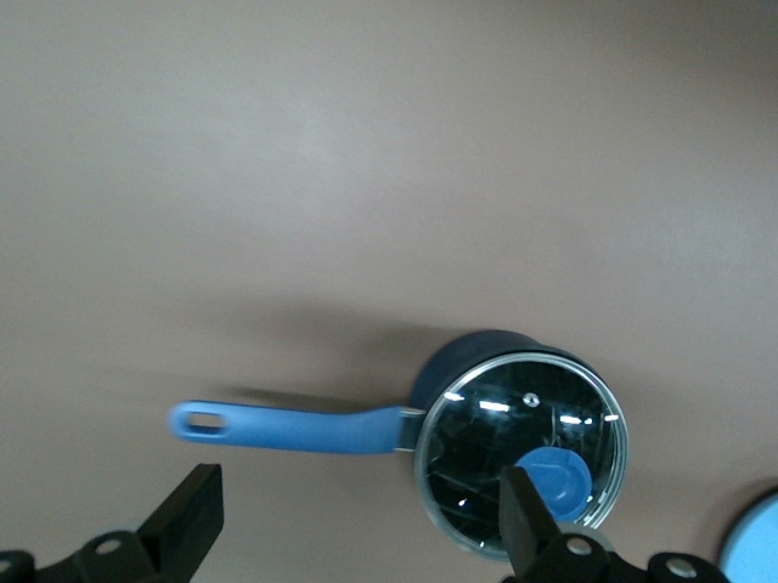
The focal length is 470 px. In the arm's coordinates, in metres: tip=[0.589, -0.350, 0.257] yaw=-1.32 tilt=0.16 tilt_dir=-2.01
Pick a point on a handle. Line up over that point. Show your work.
Handle: at (292, 426)
Spot straight below the gripper: (344, 312)
Gap right in the image ≈ -0.043 m
Gap up in the image ≈ -0.064 m
Image right, in the arm's axes = (cos(yaw), sin(yaw)) = (cos(-1.32), sin(-1.32)) = (0.248, -0.969)
Image up, in the arm's axes = (-sin(yaw), cos(yaw)) = (0.969, 0.248)
Move = gap right × image right + gap up × image up = -0.043 × (0.248, -0.969) + (-0.064) × (0.969, 0.248) = (-0.073, 0.026) m
Goal = tip + move = (0.589, -0.350) + (-0.073, 0.026) = (0.516, -0.324) m
Distance to move = √((-0.073)² + 0.026²) = 0.077 m
Lined up before the move (within 0.02 m)? 0.077 ≥ 0.02, so no
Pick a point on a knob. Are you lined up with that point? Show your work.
Knob: at (548, 481)
Spot straight below the gripper: (344, 312)
Gap right in the image ≈ 0.130 m
Gap up in the image ≈ -0.093 m
Image right, in the arm's axes = (cos(yaw), sin(yaw)) = (cos(-1.32), sin(-1.32)) = (0.248, -0.969)
Image up, in the arm's axes = (-sin(yaw), cos(yaw)) = (0.969, 0.248)
Move = gap right × image right + gap up × image up = 0.130 × (0.248, -0.969) + (-0.093) × (0.969, 0.248) = (-0.058, -0.149) m
Goal = tip + move = (0.589, -0.350) + (-0.058, -0.149) = (0.531, -0.499) m
Distance to move = √((-0.058)² + (-0.149)²) = 0.160 m
Lined up (within 0.02 m)? 0.160 ≥ 0.02, so no
